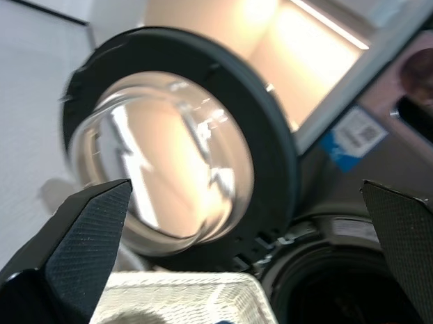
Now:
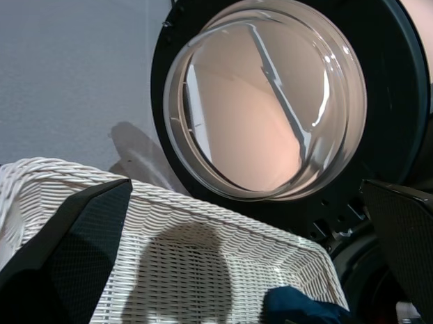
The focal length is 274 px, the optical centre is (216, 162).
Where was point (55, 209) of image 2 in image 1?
out of view
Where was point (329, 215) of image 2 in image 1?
[245, 249]
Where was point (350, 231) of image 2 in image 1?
[268, 256]
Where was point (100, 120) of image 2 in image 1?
[25, 183]
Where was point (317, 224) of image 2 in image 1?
[238, 257]
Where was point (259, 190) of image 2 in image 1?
[177, 242]
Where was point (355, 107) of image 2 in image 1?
[240, 159]
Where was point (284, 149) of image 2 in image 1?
[189, 204]
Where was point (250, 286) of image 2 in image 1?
out of view
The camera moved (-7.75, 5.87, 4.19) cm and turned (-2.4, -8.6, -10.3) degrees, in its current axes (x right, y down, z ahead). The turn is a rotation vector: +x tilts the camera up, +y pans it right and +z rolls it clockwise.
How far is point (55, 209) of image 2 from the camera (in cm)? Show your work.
Same point in image 1: out of view, so can't triangulate
Depth ≈ 24.1 cm
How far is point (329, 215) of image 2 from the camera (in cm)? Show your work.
Same point in image 1: (245, 249)
Lens distortion: small
Corrected for the turn = (245, 249) rotated by (2.4, 8.6, 10.3) degrees = (271, 246)
Shift in x = 271 - 329 = -58 px
Pixels from centre = 271 - 216 = 55 px
Depth = (focal length * move right - pixels from centre * move ahead) / shift = (274 * (-7.75) - 55 * 4.19) / (-58) = (-2123.5 - 230.45) / (-58) = -2353.95 / (-58) = 40.6 cm
